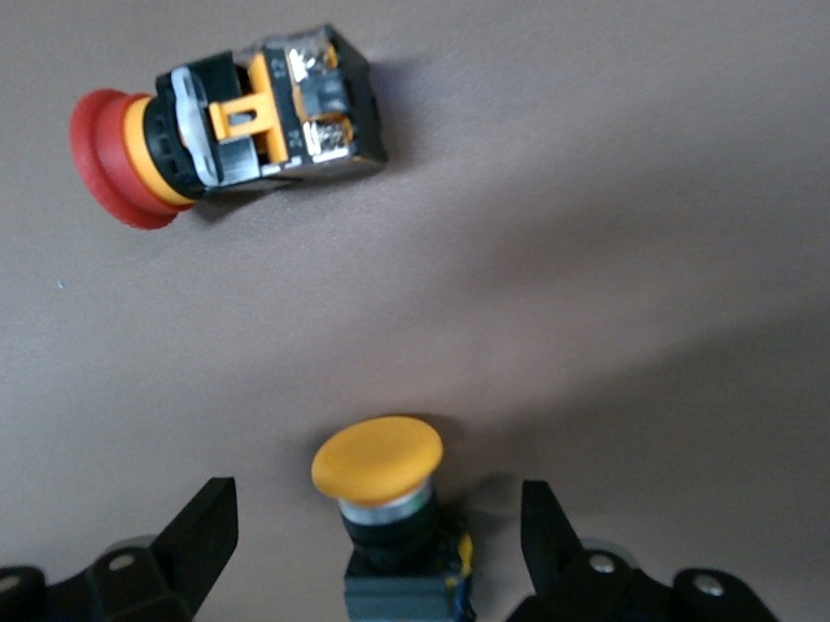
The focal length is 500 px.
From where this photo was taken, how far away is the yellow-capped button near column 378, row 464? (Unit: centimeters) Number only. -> 13.9
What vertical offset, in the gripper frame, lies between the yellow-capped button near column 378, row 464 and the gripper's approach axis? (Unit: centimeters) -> up 2.0
